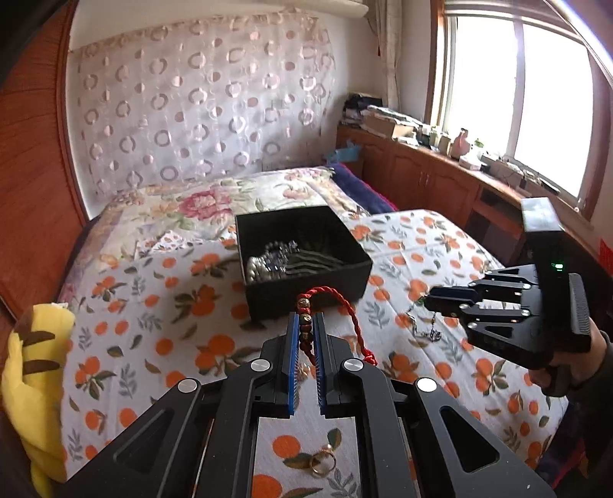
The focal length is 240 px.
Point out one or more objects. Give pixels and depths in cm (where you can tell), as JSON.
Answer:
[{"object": "black box", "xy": [274, 300], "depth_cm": 21.9}, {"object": "bedspread", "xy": [153, 291], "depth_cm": 25.2}, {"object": "blown-out window", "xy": [517, 99]}, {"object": "red cord bracelet", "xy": [347, 312]}]

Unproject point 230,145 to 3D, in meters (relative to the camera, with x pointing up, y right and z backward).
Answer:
(0.986, -0.651, -1.777)

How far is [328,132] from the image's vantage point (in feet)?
6.652

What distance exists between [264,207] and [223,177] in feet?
3.886

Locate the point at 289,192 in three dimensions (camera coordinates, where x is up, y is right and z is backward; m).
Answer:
(0.341, -0.084, -1.137)

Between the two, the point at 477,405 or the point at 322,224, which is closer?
the point at 477,405

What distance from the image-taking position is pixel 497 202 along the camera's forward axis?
94.8 centimetres

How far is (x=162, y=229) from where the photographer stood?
839 millimetres

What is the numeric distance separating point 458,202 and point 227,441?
150.7 centimetres

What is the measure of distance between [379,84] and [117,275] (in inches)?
95.36

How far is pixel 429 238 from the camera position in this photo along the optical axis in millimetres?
379

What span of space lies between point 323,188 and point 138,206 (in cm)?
98.3

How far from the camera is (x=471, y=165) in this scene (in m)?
1.080

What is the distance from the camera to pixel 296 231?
1.050 ft

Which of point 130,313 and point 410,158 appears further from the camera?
point 410,158

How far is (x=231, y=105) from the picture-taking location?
1.563 m

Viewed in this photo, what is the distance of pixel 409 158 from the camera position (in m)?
1.420

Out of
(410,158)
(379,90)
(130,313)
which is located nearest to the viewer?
(130,313)
